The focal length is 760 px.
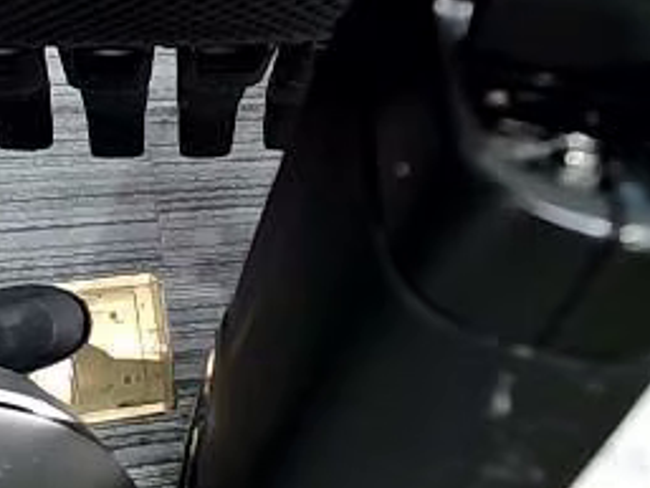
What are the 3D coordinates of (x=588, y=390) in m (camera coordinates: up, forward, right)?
(-0.011, 0.060, 0.018)

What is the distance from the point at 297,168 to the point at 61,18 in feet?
0.104

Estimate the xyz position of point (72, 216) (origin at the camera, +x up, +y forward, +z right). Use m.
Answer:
(0.023, 0.602, -0.206)

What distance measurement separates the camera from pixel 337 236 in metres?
0.059

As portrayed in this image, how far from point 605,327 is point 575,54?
1.9 cm

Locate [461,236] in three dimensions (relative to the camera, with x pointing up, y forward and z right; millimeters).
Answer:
(0, 53, 9)

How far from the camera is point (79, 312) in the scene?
0.577 metres

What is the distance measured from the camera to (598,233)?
51 millimetres

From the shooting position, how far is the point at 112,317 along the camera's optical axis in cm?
59.8

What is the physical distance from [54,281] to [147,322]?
8.3cm

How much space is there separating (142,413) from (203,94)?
514 mm

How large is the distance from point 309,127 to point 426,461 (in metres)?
0.029

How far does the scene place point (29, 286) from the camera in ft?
1.885

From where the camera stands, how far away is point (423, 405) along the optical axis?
62 millimetres

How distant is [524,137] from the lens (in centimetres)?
5.4

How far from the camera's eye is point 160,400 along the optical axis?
1.979 ft

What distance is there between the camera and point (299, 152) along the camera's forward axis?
0.066 meters
